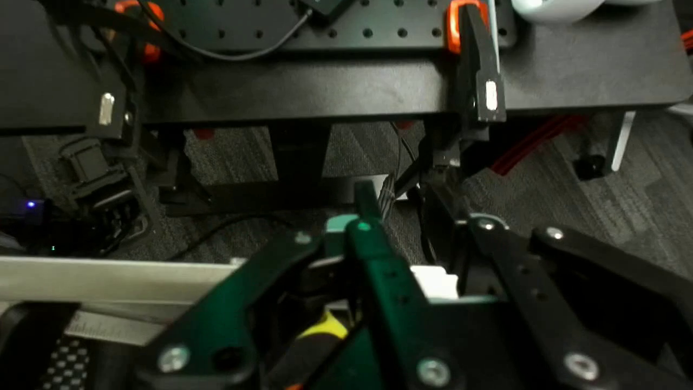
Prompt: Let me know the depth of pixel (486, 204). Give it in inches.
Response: 45.5 in

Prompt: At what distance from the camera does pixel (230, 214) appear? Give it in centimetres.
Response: 106.7 cm

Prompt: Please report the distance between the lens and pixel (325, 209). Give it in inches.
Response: 43.3 in

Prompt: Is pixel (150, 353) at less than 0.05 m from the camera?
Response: No

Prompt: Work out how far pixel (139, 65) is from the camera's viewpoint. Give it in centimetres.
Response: 31.7 cm

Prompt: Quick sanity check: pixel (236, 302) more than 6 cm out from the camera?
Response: Yes

